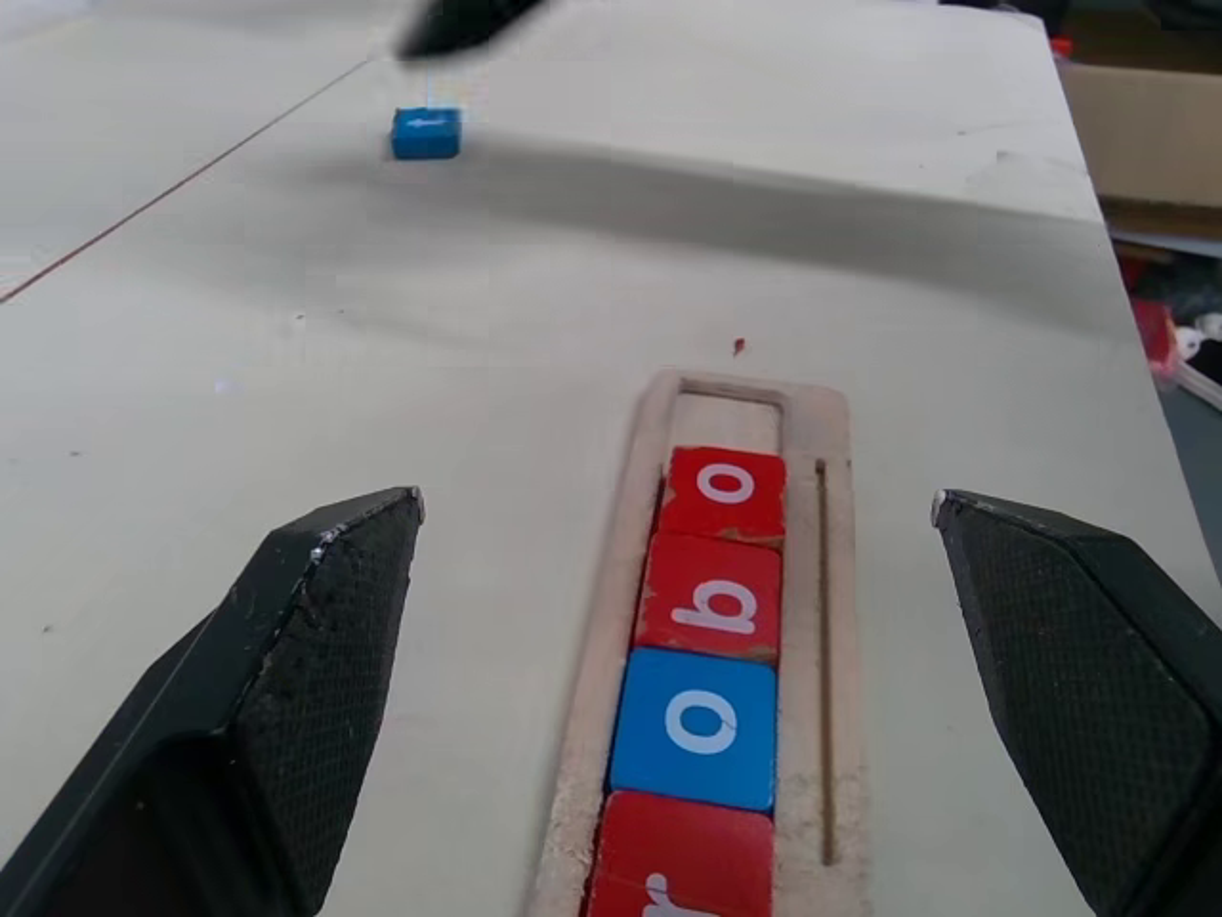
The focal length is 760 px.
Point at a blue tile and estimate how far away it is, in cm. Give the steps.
Location: (426, 130)
Edge pixels: (390, 133), (461, 133)
Size in pixels = 461 − 390 = 71 px
True size ≈ 3.2 cm
Depth = focal length × true size ÷ size in pixels = 760 × 3.2 ÷ 71 = 34.3 cm
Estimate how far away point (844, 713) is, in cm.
15.5
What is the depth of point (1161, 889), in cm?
6.2
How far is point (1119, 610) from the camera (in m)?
0.068
